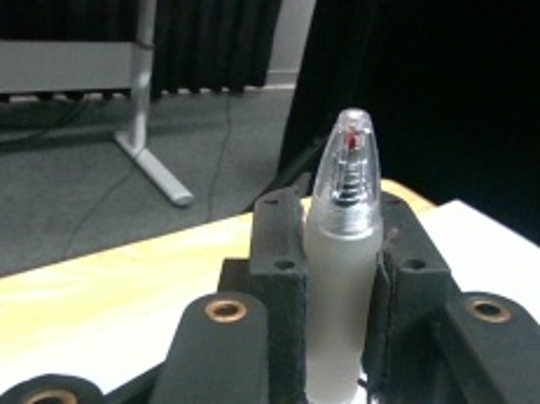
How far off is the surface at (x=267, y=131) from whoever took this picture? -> 226 cm
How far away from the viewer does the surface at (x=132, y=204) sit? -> 155 cm
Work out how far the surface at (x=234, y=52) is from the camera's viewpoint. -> 243 cm
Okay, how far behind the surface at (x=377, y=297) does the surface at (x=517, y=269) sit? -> 40 cm
